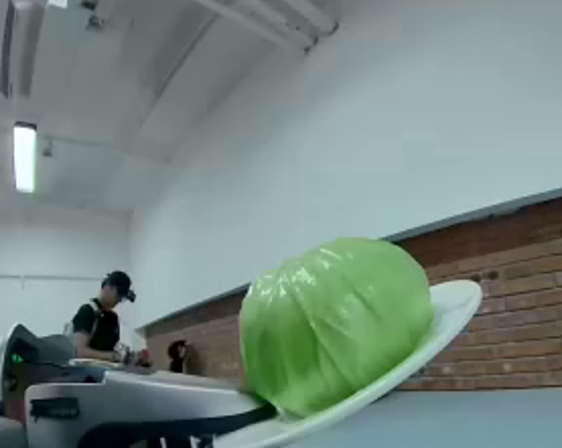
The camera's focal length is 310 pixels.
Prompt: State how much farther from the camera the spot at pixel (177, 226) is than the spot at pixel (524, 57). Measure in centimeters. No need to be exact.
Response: It's 222 centimeters farther away.

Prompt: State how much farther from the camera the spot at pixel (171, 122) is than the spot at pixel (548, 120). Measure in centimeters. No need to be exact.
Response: It's 234 centimeters farther away.

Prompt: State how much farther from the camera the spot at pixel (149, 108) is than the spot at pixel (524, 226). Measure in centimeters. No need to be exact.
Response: It's 205 centimeters farther away.

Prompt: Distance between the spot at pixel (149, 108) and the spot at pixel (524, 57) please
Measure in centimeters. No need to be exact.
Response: ~288 centimeters

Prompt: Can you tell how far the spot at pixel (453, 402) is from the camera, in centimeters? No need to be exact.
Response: Somewhere near 78 centimeters.

